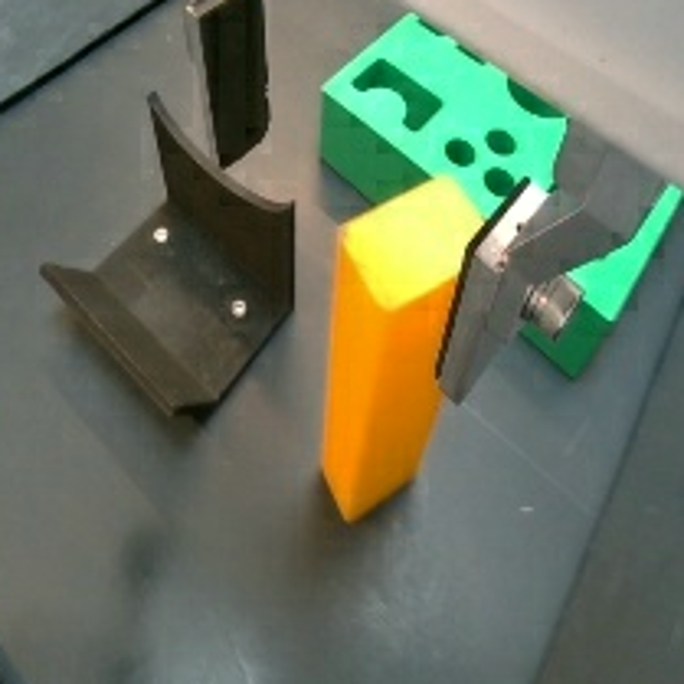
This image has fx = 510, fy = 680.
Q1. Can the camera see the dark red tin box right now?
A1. no

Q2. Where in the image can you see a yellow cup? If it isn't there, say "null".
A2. null

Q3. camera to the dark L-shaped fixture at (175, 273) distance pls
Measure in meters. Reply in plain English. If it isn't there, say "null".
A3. 0.345 meters from the camera.

